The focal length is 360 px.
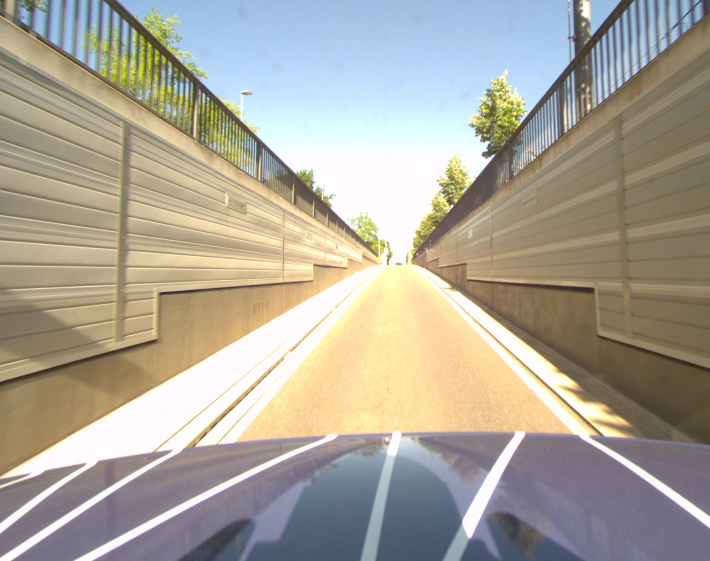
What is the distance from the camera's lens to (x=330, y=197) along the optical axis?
62.1 meters

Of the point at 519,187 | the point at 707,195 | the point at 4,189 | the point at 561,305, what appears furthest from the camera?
the point at 519,187

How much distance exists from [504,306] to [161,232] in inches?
235

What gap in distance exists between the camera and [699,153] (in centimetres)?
218

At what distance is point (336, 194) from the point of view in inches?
2441

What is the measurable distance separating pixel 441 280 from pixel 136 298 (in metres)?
14.5

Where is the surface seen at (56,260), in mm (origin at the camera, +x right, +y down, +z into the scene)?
(-2349, -183, 3231)

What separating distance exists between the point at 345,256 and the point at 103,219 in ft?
49.3

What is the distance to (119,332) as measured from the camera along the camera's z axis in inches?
154

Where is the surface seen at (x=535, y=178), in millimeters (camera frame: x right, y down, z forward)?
(2885, -1615, 5365)

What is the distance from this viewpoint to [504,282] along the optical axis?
7.05 metres

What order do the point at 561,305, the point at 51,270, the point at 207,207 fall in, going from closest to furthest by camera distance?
the point at 51,270 < the point at 561,305 < the point at 207,207

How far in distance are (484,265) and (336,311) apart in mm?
4115

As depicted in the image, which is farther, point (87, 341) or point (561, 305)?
point (561, 305)

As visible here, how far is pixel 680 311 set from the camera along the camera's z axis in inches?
98.0

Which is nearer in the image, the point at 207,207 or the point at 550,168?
the point at 550,168

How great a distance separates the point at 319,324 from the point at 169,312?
4017mm

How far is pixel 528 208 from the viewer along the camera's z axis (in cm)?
559

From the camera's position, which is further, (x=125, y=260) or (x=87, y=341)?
(x=125, y=260)

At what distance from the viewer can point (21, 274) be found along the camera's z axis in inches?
117

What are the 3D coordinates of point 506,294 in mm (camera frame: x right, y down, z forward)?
(3054, 282, 6984)

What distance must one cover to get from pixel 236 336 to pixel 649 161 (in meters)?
6.08

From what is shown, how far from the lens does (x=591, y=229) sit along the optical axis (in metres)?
3.64
